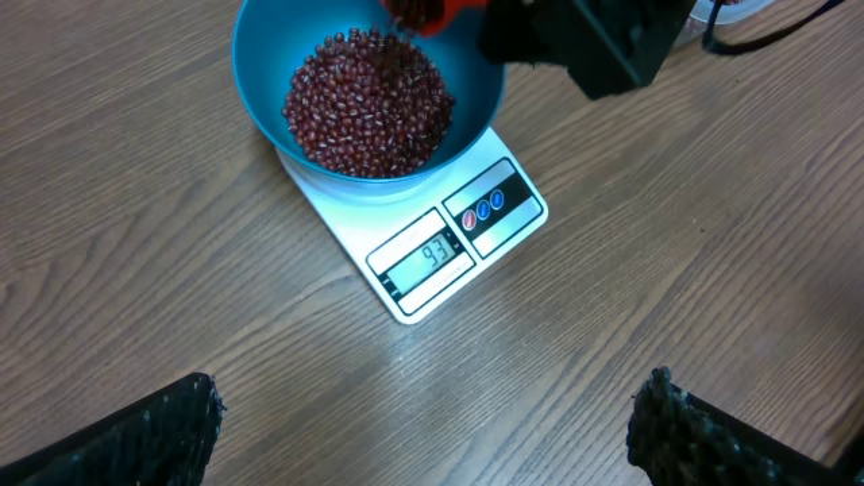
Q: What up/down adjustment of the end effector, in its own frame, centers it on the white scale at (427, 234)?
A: The gripper's vertical error to the white scale at (427, 234), expressed in its own frame, is 6.7 centimetres down.
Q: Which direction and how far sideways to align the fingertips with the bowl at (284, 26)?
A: Lining my fingers up with the bowl at (284, 26) takes a sideways move of 10.1 centimetres to the left.
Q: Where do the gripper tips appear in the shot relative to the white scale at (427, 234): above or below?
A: In the shot, the gripper tips are below the white scale at (427, 234).
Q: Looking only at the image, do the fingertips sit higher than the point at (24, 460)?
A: Yes.
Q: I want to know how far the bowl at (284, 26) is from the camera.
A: The bowl at (284, 26) has a depth from the camera of 29.2 centimetres.
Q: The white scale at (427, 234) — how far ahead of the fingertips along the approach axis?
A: Only counting the approach direction, the white scale is forward of the fingertip plane by 23.0 centimetres.
